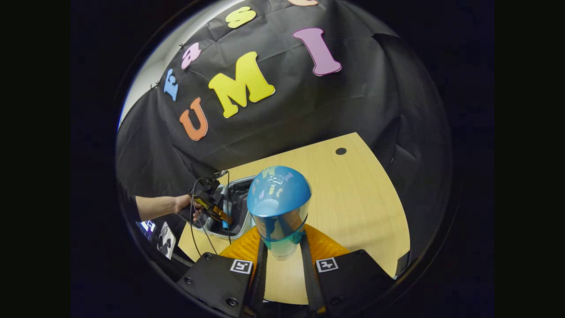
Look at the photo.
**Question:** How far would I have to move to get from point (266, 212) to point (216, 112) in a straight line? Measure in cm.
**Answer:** 90.2 cm.

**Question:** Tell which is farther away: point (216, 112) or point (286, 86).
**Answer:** Point (216, 112).

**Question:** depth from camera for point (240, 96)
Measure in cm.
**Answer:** 69.0 cm.

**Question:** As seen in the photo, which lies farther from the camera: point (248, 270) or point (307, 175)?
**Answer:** Point (307, 175).

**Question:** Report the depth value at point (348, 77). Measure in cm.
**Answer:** 55.1 cm.

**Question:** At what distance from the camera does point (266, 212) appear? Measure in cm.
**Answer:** 7.1 cm.

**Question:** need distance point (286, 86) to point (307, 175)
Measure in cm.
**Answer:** 52.6 cm.

